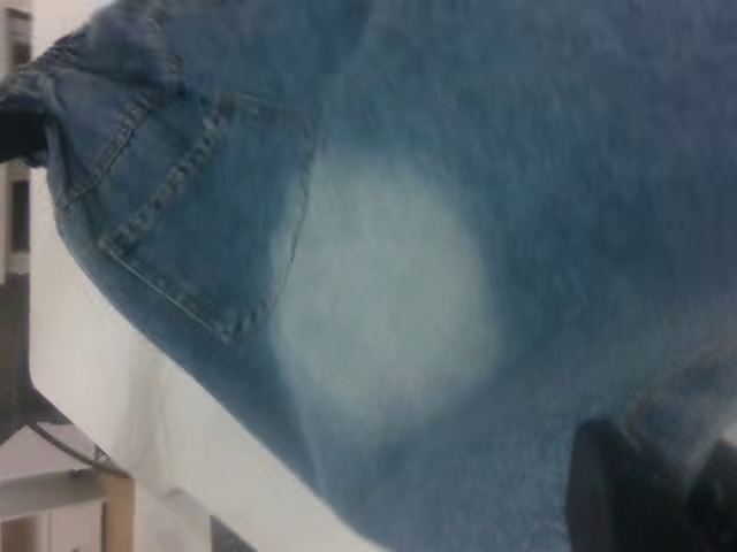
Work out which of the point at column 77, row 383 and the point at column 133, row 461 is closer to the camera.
the point at column 133, row 461
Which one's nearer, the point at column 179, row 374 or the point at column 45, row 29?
the point at column 179, row 374
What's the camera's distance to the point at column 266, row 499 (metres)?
around 0.392 metres
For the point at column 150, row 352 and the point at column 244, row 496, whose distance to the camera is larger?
the point at column 150, row 352
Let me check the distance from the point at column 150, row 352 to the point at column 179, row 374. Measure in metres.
around 0.051 metres
